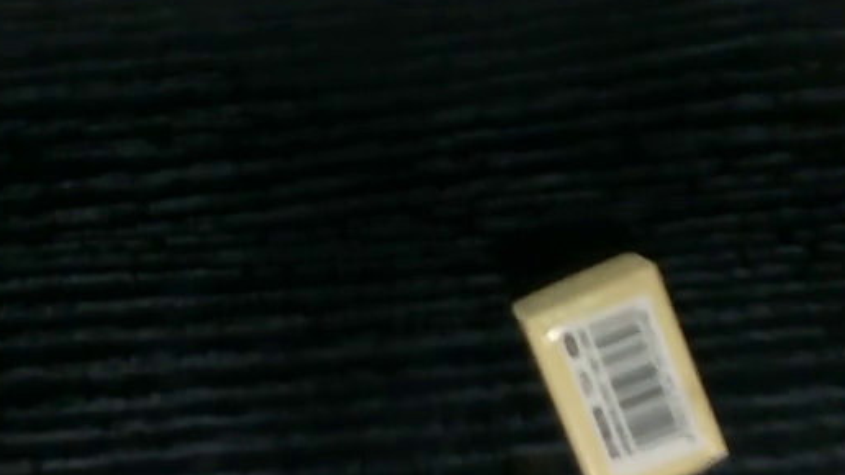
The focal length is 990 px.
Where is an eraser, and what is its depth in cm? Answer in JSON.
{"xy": [601, 328], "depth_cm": 15.7}
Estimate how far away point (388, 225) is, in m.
0.170
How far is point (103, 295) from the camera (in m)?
0.170
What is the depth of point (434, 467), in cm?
17.6
